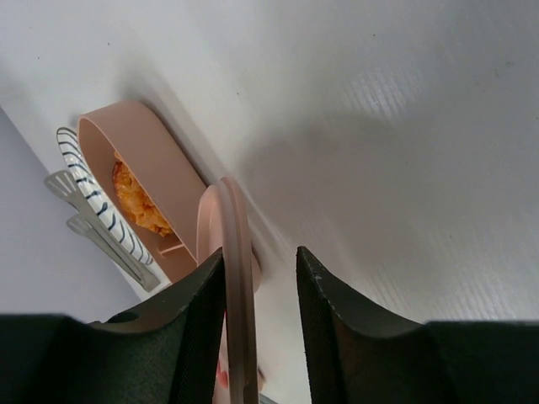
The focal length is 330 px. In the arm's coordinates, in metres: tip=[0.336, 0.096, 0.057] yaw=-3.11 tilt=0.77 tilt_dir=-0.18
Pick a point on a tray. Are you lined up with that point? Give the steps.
Tray: at (147, 155)
Spot straight below the gripper: (318, 203)
Gap right in the picture ≈ -0.121 m
Gap up in the picture ≈ -0.012 m (as if seen from straight overhead; perspective puts the point's pixel above the landing spot)
Picture right, in the arm's axes = (cos(yaw), sin(yaw)) = (cos(-3.11), sin(-3.11)) = (-1.000, -0.032)
Picture up, in the arm's axes = (-sin(yaw), cos(yaw)) = (0.032, -1.000)
Move = gap right × picture right + gap up × picture up = -0.121 × (-1.000, -0.032) + (-0.012) × (0.032, -1.000) = (0.121, 0.016) m
Goal = tip + move = (0.336, 0.096) + (0.121, 0.016) = (0.457, 0.112) m
Length of the move = √(0.121² + 0.016²) = 0.122 m
Lined up (within 0.02 m)? 0.122 ≥ 0.02, so no
